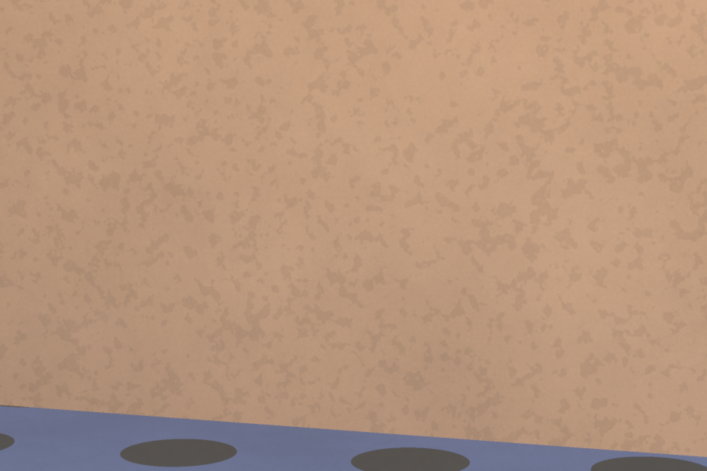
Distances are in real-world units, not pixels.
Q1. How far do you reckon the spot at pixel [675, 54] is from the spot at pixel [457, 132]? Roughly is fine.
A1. Close to 56 millimeters.

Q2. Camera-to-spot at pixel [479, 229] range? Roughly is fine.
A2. It's 427 millimeters away.

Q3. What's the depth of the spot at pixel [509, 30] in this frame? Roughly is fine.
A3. Roughly 419 millimeters from the viewpoint.

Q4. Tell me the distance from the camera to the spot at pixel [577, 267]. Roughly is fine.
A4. Its depth is about 421 millimeters.

